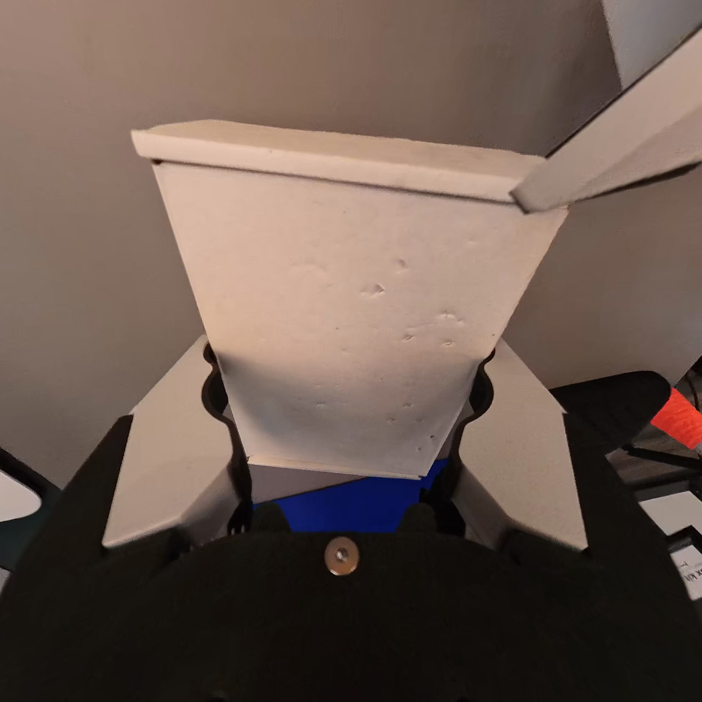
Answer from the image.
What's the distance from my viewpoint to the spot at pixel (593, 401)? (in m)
approximately 0.269m
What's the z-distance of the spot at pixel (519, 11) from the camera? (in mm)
approximately 113mm
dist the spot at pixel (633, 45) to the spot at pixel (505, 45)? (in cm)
approximately 4.5cm
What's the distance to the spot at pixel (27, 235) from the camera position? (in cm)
approximately 12.6cm
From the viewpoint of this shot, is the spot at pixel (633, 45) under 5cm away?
nope
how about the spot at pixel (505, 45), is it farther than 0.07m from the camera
yep
